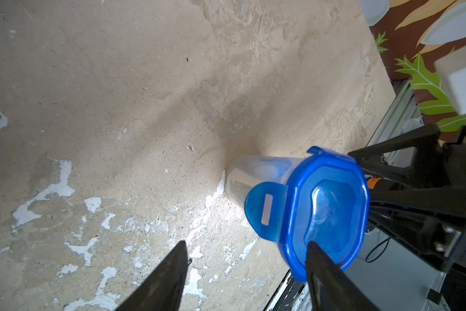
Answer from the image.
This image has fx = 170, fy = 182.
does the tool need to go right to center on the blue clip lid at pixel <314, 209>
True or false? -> true
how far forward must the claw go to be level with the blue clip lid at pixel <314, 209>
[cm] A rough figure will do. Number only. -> 3
